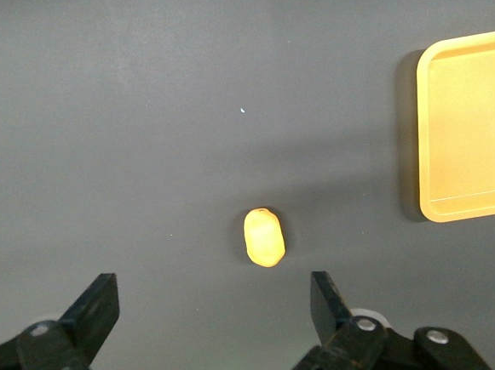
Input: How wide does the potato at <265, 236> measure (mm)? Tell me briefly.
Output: The breadth of the potato at <265, 236> is about 55 mm.
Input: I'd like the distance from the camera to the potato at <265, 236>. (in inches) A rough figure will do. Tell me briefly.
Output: In camera coordinates, the potato at <265, 236> has a depth of 18 in.
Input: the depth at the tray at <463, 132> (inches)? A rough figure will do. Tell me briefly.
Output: In camera coordinates, the tray at <463, 132> has a depth of 19 in.
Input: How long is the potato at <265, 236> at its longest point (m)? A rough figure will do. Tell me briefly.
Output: At full length, the potato at <265, 236> measures close to 0.09 m.
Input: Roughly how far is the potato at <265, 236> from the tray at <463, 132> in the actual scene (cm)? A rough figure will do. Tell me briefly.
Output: Measured in 3D, the distance from the potato at <265, 236> to the tray at <463, 132> is 33 cm.
